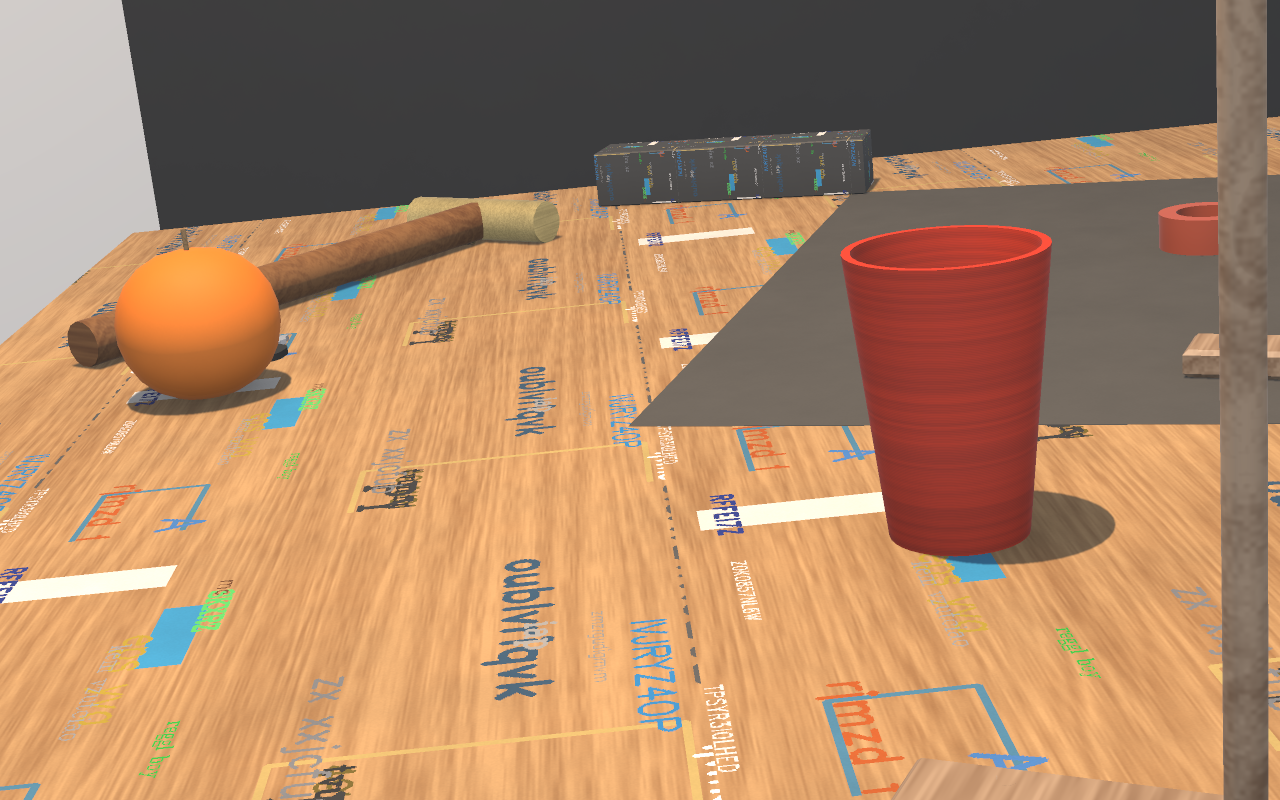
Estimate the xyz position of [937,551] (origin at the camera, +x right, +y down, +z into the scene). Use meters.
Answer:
(0.098, 0.050, 0.615)

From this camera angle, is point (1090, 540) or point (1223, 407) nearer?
point (1223, 407)

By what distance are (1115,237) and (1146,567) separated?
50.0cm

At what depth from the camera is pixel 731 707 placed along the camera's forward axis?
0.521 metres

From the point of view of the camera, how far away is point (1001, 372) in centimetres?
59.1

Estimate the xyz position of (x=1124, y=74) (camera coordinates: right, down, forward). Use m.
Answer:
(0.398, -0.268, 1.533)

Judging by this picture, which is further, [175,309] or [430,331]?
[430,331]

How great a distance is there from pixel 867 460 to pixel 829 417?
61 mm

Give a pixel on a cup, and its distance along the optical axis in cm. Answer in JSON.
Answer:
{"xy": [952, 379], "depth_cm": 59.0}

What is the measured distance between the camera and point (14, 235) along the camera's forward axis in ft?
10.770

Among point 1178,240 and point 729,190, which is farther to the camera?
point 729,190

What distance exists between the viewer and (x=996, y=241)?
63.1cm

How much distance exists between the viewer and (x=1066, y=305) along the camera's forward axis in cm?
91.7

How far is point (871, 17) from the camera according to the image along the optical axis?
1511mm

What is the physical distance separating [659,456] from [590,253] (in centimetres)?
42.5

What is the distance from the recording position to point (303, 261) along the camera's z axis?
109.5cm

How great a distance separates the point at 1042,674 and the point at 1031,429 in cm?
11.1

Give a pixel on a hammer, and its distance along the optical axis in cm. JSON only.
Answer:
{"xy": [367, 255], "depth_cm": 113.2}

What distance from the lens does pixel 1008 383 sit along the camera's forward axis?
59.4 centimetres
